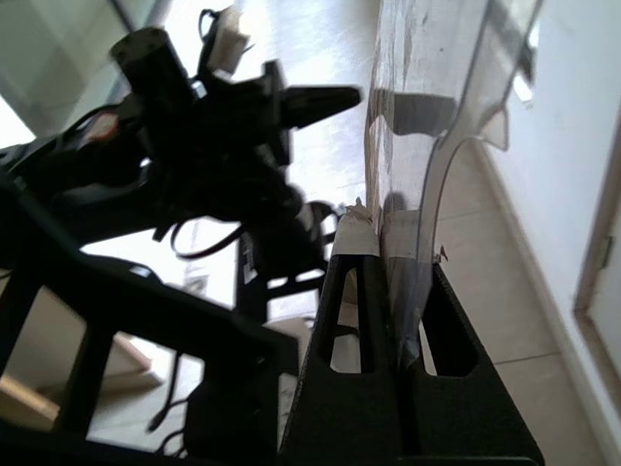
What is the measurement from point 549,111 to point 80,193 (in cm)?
94.4

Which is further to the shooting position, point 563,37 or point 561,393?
point 561,393

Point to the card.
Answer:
(426, 84)

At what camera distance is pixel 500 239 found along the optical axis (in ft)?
5.336

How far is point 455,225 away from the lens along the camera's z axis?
5.724 feet

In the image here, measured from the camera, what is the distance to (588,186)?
0.920m

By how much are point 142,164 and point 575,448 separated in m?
1.223

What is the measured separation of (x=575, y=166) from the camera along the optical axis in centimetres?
95.4

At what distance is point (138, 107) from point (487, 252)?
1.416m

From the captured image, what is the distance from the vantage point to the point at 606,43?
73.7cm

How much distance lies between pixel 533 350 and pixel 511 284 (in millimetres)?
235

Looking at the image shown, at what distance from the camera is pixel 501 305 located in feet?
4.794

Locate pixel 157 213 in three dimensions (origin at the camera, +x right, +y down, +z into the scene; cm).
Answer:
(-15.1, -1.9, 49.0)

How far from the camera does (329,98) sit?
416mm

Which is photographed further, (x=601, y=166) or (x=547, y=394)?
(x=547, y=394)

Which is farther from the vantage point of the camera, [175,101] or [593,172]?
[593,172]

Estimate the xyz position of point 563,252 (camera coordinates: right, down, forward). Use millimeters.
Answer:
(613, 48, 1131)

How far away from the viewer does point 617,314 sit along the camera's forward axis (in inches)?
37.78
